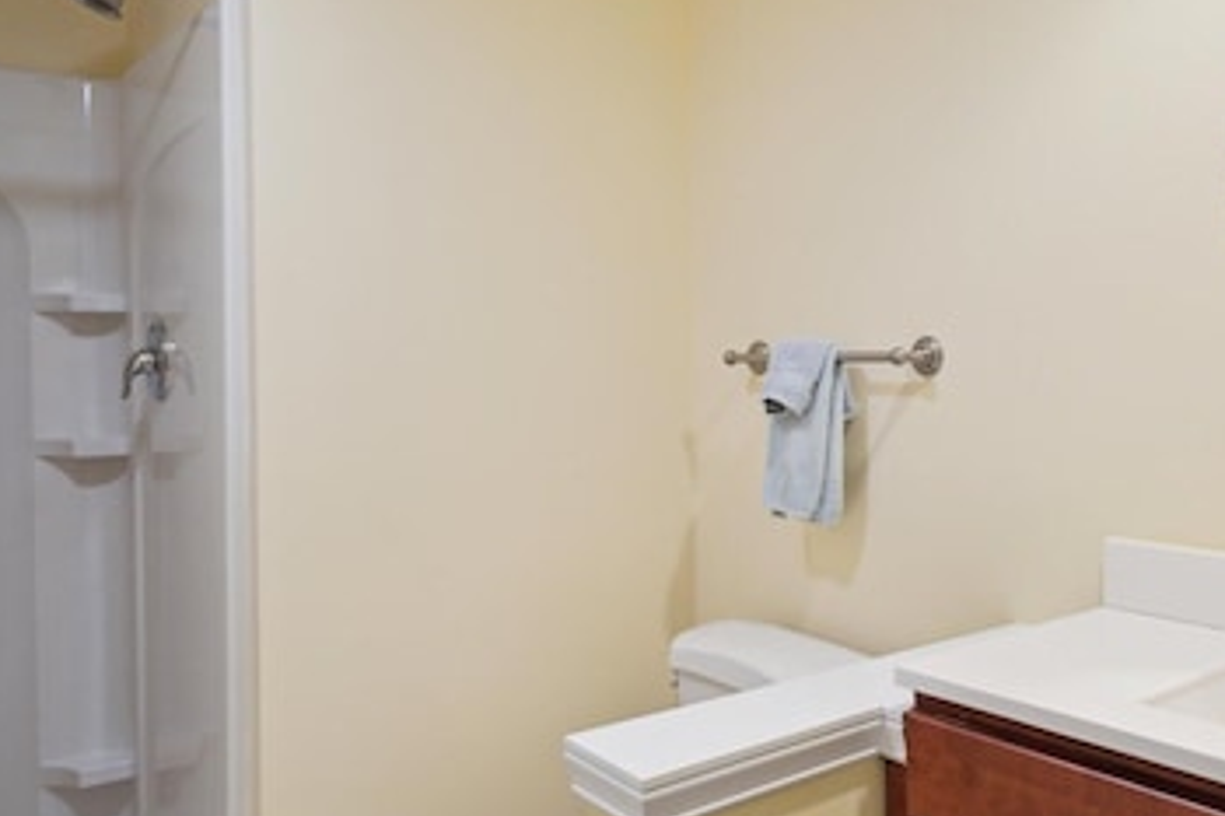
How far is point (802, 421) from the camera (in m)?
2.01
